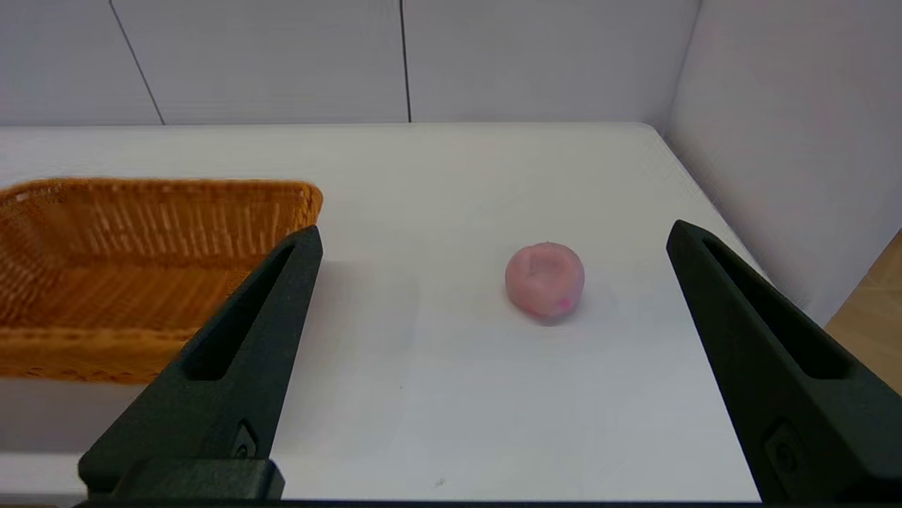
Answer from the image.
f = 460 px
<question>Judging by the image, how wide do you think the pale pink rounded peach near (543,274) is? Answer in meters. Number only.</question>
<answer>0.06</answer>
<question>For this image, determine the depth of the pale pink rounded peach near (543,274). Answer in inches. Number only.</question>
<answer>13</answer>
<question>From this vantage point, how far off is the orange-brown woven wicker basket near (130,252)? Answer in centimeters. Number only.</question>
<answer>41</answer>
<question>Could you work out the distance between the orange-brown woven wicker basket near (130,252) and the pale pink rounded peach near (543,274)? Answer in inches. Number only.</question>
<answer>14</answer>
